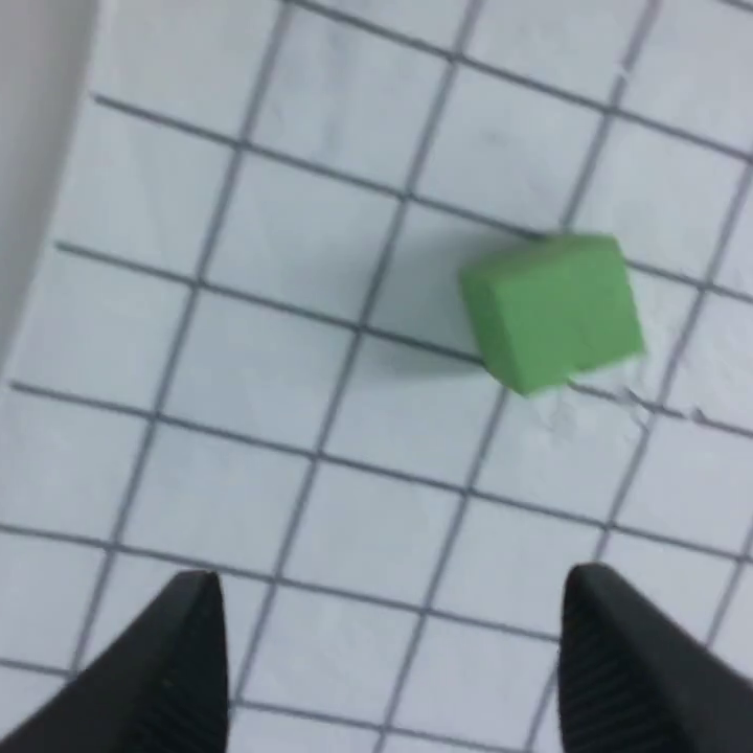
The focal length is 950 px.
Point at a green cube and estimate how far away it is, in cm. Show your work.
Position in the image: (549, 299)
Opposite edges: (475, 336), (630, 287)
Size in the image = sqrt((630 - 475)^2 + (336 - 287)^2) = 163 px
Actual size: about 4.4 cm
Depth = focal length * actual size / size in the image = 950 * 4.4 / 163 = 25.6 cm
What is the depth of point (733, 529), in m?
0.308
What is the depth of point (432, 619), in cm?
29.7
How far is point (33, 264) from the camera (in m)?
0.239
